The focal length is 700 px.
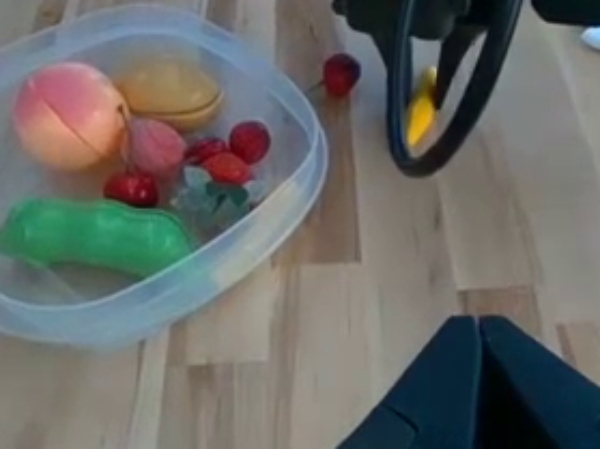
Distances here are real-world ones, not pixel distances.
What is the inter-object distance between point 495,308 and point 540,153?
10.4 cm

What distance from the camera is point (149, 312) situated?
11.91 inches

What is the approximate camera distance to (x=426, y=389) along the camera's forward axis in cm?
7.7

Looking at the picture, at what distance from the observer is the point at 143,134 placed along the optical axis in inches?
13.66

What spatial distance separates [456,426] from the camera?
0.068 m

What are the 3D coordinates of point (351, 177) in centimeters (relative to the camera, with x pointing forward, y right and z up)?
(36.9, 2.8, 2.5)

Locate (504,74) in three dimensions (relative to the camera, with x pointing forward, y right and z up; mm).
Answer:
(411, 124, 91)

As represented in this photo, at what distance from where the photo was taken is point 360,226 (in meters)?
0.348

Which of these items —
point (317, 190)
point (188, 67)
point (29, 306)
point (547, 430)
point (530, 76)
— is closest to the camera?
point (547, 430)

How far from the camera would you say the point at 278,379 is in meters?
0.302

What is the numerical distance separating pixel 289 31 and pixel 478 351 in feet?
1.258

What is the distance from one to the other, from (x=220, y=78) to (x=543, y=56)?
0.199 metres

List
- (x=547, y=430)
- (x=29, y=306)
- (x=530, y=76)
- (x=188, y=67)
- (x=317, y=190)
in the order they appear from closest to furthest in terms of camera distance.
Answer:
(x=547, y=430)
(x=29, y=306)
(x=317, y=190)
(x=188, y=67)
(x=530, y=76)

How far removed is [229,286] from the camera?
332 millimetres

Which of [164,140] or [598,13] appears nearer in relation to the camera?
[598,13]

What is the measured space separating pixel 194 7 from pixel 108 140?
0.505 feet

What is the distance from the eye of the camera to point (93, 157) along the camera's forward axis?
34.6 cm

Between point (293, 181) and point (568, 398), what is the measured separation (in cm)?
24.2

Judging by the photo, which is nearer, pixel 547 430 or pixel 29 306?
pixel 547 430

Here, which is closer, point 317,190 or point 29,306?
point 29,306

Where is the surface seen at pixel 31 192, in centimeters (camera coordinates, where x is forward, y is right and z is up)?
(37.2, -13.0, 1.6)

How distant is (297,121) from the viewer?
339mm

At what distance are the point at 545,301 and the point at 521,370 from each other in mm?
251
